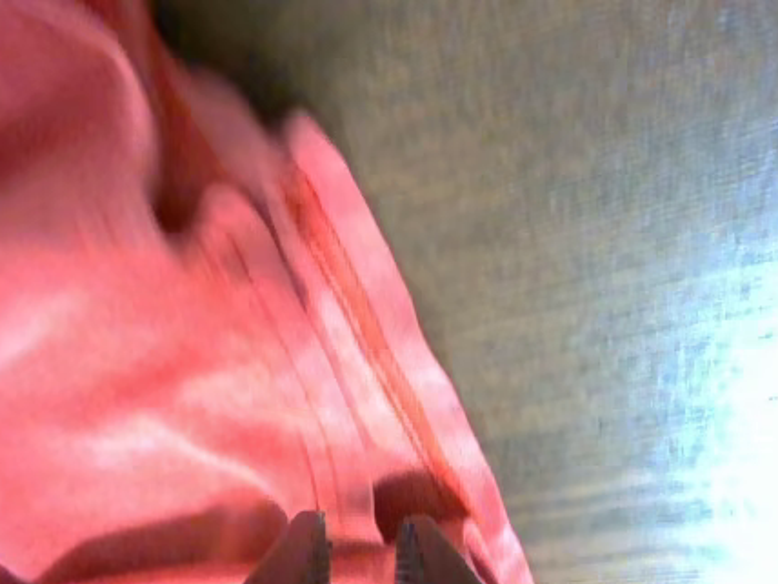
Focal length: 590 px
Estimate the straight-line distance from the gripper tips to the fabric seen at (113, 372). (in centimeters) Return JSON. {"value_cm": 8.2}
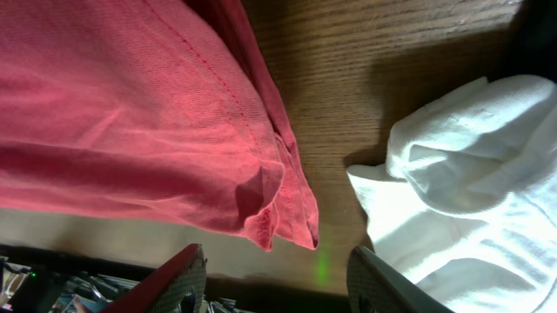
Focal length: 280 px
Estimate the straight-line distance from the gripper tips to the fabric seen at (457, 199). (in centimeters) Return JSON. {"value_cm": 6.4}
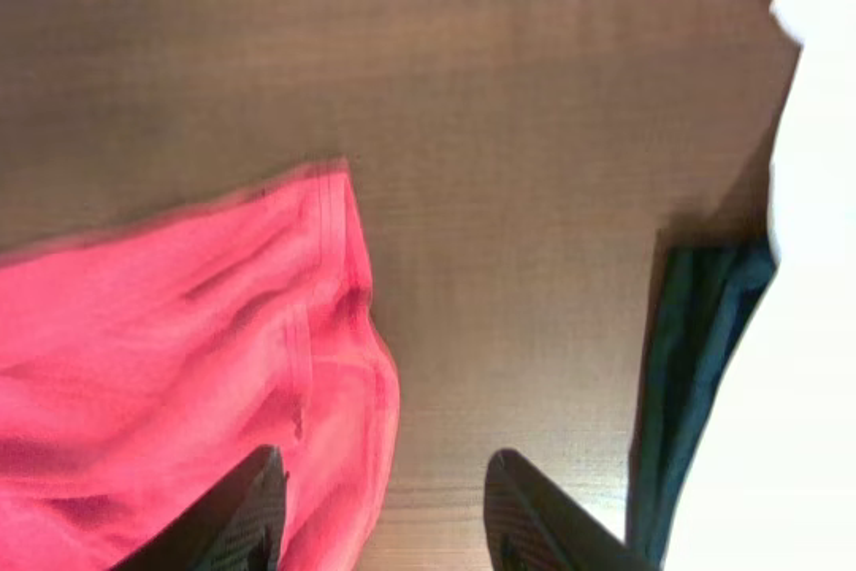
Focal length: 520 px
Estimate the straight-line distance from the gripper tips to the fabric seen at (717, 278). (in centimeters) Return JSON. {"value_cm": 26.4}
